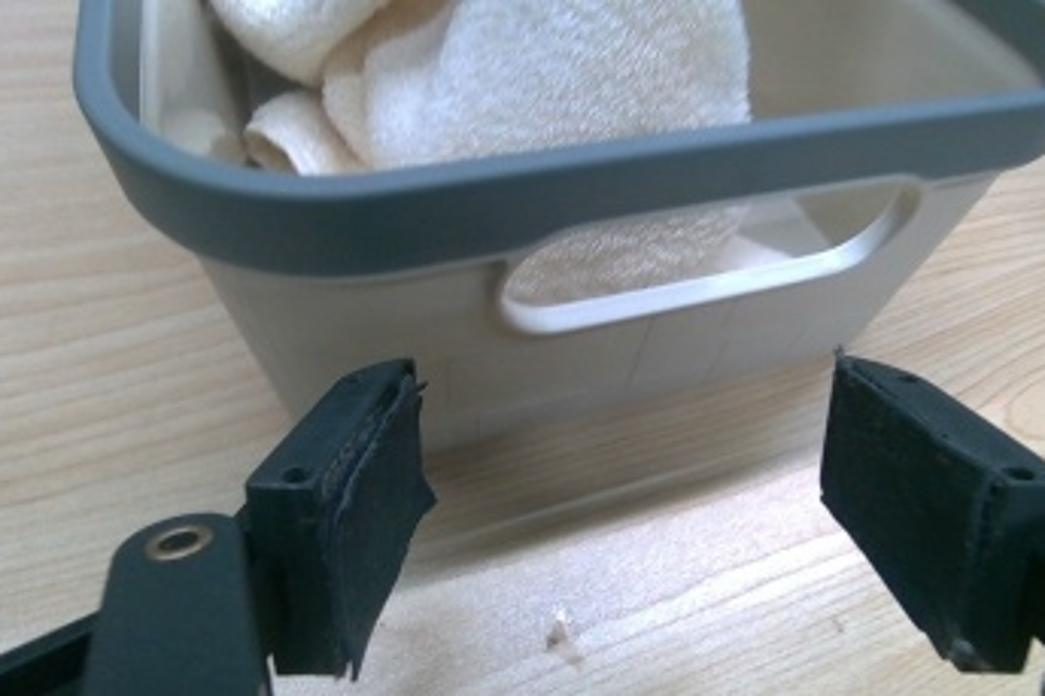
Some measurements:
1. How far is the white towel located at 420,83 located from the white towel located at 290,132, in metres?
0.048 m
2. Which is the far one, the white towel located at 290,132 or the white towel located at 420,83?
the white towel located at 290,132
